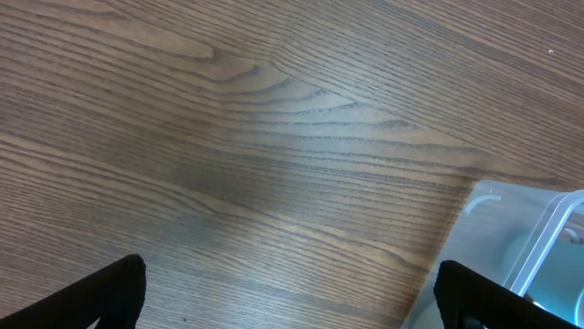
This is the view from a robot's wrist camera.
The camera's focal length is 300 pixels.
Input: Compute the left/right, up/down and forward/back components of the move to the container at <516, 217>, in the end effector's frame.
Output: 9.1 in right, 4.4 in down, 7.1 in forward
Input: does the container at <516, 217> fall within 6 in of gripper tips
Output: Nope
